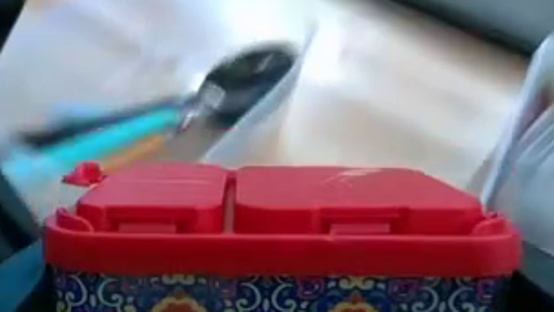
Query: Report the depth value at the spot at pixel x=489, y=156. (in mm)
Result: approx. 426 mm
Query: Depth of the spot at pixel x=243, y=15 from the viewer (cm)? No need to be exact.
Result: approx. 50 cm
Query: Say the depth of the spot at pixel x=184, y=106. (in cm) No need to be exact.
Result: approx. 38 cm
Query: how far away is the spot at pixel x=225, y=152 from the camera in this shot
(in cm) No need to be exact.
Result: approx. 39 cm
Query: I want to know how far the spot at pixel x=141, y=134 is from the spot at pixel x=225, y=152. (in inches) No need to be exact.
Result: approx. 2 in
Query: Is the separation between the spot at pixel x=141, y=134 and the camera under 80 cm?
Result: yes
